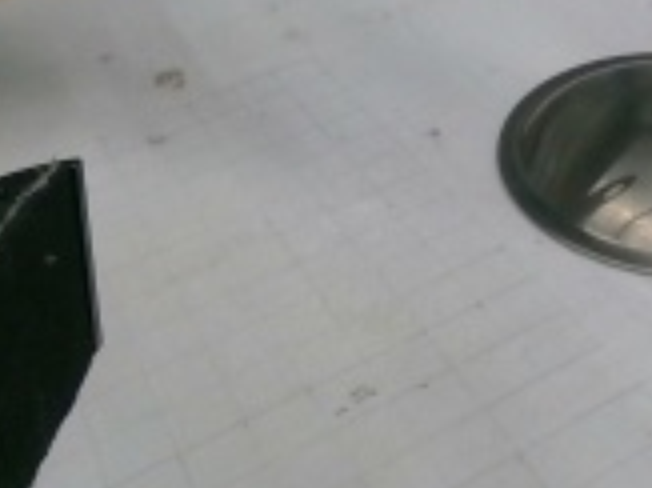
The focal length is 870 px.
The spot at pixel <482, 126> or the spot at pixel <538, 238>: which one is farther away from the camera?
1) the spot at pixel <482, 126>
2) the spot at pixel <538, 238>
Answer:
1) the spot at pixel <482, 126>
depth check: the spot at pixel <122, 162> beyond the spot at pixel <106, 386>?
1) Yes
2) No
Answer:
1) Yes
Which has more distance from the camera: the spot at pixel <146, 182> or the spot at pixel <270, 330>?
1) the spot at pixel <270, 330>
2) the spot at pixel <146, 182>
Answer:
2) the spot at pixel <146, 182>
